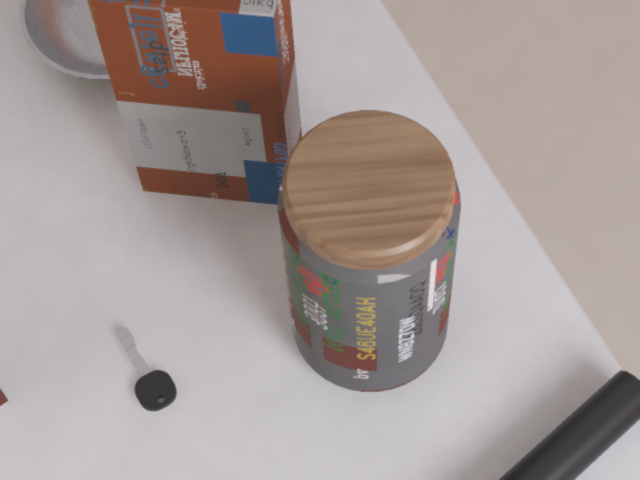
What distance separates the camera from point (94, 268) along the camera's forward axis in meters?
0.732

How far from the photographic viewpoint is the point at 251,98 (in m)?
0.658

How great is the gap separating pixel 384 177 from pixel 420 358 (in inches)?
4.94

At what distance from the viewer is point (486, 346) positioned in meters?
0.701

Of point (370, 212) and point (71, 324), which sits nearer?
point (370, 212)

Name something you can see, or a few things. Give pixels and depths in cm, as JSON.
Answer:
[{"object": "key", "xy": [148, 378], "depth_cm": 69.5}]

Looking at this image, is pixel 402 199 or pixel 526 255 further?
pixel 526 255

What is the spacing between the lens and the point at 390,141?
1.932ft

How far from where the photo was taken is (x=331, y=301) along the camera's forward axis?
0.601m

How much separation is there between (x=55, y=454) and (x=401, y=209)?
0.778 ft

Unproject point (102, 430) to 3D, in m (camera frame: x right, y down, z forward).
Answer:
(-0.113, 0.099, 0.686)

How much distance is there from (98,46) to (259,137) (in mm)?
166

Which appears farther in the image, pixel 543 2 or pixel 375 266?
pixel 543 2

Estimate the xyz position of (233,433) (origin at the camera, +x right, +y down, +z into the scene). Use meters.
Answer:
(-0.045, 0.100, 0.682)

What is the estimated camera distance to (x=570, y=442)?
0.647m

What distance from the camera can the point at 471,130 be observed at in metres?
1.748

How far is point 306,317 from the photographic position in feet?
2.095

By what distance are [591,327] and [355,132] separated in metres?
0.195
